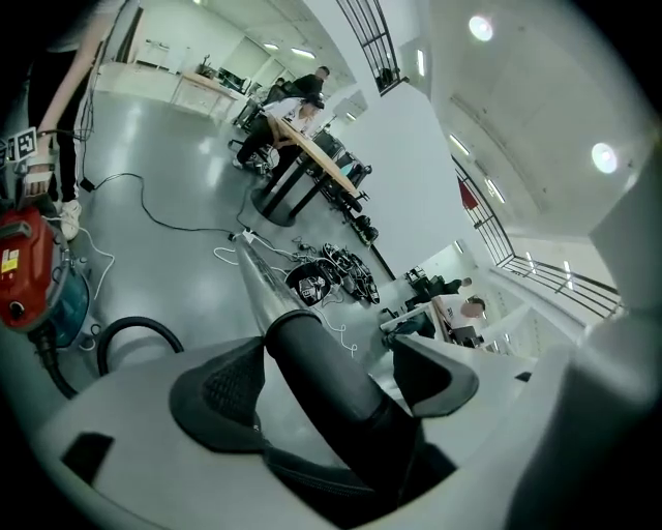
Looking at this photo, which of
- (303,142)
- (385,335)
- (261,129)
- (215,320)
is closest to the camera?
(215,320)

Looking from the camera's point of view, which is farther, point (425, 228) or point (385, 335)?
point (425, 228)

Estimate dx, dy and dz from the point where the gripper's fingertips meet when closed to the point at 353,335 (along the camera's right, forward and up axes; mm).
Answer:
(212, 1312, -670)

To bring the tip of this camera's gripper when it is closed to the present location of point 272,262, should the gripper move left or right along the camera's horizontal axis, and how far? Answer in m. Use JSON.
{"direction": "left", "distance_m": 0.466}

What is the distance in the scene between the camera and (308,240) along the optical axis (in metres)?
1.793

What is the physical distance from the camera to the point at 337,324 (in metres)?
1.354

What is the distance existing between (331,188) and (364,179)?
2.969 ft

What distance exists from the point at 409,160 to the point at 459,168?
2.683 meters

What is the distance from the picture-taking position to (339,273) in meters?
1.733

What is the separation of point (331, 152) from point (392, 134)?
1.565 meters

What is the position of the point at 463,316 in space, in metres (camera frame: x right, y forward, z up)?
(1.354, 1.258, -0.559)

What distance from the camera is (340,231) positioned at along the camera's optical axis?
2.824 metres

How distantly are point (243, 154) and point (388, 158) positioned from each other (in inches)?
122.92

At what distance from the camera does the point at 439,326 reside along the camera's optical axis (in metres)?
1.203

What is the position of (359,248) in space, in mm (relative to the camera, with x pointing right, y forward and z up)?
(579, 3090, 249)

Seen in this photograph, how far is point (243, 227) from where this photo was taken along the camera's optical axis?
1.154 meters

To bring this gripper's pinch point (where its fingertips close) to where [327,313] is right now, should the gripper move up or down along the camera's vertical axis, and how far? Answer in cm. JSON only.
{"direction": "down", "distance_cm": 40.6}

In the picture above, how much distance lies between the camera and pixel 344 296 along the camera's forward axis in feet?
5.635

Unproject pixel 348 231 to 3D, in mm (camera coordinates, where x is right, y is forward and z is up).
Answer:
(360, 3160, 616)

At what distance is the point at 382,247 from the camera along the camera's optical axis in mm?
3713

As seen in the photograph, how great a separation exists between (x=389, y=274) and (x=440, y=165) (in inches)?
112.79

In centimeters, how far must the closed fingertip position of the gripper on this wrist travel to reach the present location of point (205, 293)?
89.8

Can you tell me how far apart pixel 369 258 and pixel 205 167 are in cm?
307.9

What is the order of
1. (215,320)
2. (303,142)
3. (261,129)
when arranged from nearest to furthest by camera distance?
(215,320), (303,142), (261,129)

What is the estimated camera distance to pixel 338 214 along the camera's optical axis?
3.342 m

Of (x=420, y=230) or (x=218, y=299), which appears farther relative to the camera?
(x=420, y=230)

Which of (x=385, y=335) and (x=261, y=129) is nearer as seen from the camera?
(x=261, y=129)
